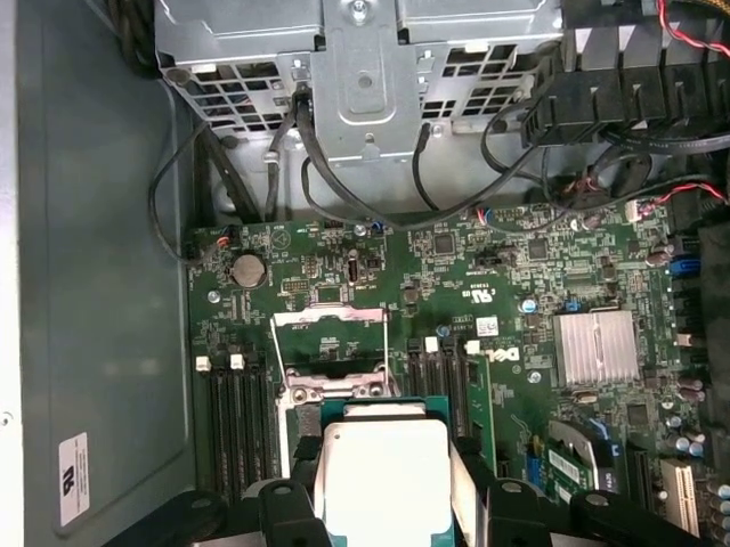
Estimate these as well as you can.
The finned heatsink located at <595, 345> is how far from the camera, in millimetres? approx. 269 mm
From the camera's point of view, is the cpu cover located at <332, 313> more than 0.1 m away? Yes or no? yes
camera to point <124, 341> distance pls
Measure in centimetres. approx. 21.3 cm
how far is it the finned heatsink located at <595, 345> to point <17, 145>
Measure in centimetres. approx. 29.1 cm
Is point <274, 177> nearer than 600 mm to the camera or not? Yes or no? yes
